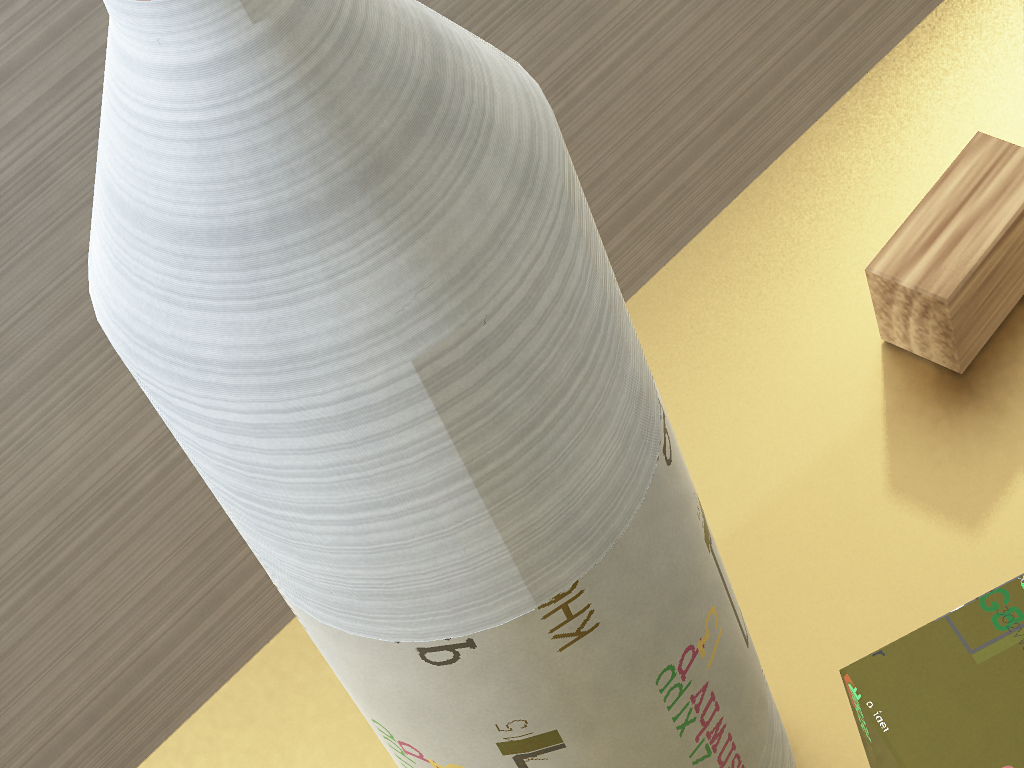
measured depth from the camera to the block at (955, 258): 23.1 inches.
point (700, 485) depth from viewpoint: 23.8 inches.
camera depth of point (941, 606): 22.0 inches.
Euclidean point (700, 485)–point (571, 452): 8.8 inches.
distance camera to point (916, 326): 23.6 inches.
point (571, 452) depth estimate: 15.2 inches.
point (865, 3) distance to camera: 42.8 inches.
